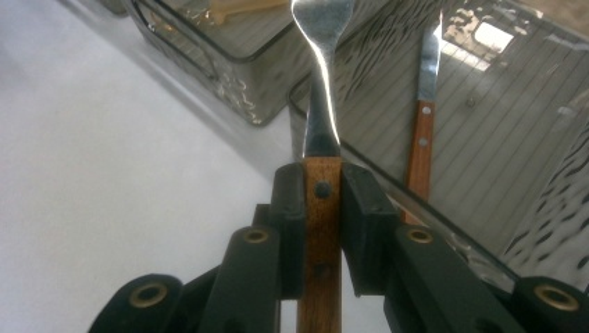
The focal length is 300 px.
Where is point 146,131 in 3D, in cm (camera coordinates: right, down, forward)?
(-11.5, -2.8, 23.5)

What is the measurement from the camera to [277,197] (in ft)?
0.256

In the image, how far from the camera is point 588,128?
0.220 meters

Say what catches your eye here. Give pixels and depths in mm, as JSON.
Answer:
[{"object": "fork", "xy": [322, 139], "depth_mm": 89}]

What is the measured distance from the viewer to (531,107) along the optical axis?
0.236 meters

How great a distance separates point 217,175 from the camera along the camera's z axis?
0.724ft

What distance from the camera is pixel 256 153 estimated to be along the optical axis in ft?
0.745

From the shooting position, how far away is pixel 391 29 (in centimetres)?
21.0

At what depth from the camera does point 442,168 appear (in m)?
0.218

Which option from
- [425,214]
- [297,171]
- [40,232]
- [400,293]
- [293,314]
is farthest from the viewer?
[40,232]

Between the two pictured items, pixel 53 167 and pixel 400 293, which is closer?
pixel 400 293

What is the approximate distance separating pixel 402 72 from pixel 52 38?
313mm

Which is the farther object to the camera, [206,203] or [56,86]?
[56,86]

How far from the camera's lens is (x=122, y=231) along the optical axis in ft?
0.676

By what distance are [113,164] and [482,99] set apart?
291mm

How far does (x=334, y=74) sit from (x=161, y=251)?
17.1 centimetres

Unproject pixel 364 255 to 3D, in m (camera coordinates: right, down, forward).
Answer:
(0.017, 0.021, 0.071)

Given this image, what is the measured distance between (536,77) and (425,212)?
208mm
